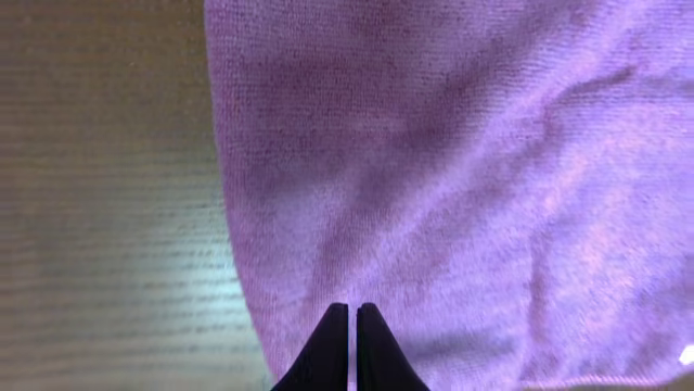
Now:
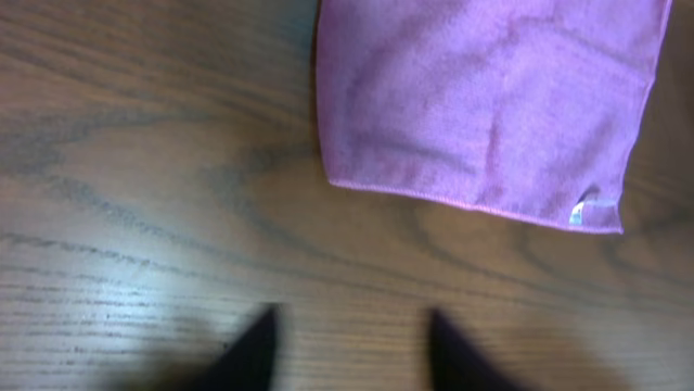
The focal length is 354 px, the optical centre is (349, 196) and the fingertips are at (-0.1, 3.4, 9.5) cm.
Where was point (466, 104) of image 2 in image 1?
[486, 260]
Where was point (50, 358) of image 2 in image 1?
out of view
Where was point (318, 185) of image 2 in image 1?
out of view
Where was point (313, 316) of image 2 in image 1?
out of view
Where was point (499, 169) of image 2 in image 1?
[551, 335]
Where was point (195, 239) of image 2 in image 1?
out of view
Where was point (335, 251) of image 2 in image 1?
out of view
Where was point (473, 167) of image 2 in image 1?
[509, 341]
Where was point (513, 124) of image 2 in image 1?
[567, 268]
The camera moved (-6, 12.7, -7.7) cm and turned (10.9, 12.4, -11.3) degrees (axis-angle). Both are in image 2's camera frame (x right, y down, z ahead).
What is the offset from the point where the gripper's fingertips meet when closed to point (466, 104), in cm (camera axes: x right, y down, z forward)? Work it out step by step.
Match in image 1: (486, 260)
Lens distortion: small
Without the rotation = (486, 260) rotated by (-10.9, -12.4, 11.3) degrees = (388, 346)
Parallax in y = 346 - 104 = 242 px
Pixels from centre = 346 - 196 = 150 px
Depth = (focal length * move down - pixels from centre * move ahead) / parallax = (354 * 12.7 - 150 * (-7.7)) / 242 = (4495.8 - (-1155)) / 242 = 5650.8 / 242 = 23.4 cm
Right of the camera = (x - centre x) * depth / focal length = (466 - 349) * 23.4 / 354 = 7.7 cm
Down from the camera = (y - centre y) * depth / focal length = (104 - 196) * 23.4 / 354 = -6.1 cm
Offset = (right, down, depth) - fingertips = (7.7, -6.1, 23.4) - (-0.1, 3.4, 9.5) = (7.8, -9.5, 13.9) cm
Would the fingertips close on that exact spot? no
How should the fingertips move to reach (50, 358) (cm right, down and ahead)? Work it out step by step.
Match in image 1: out of view, so can't triangulate
Estimated depth ~ 17.2 cm
Right of the camera ~ -14.8 cm
Down from the camera ~ 8.0 cm
Offset = (right, down, depth) - fingertips = (-14.8, 8.0, 17.2) - (-0.1, 3.4, 9.5) = (-14.7, 4.6, 7.7) cm
Would the fingertips close on that exact spot? no
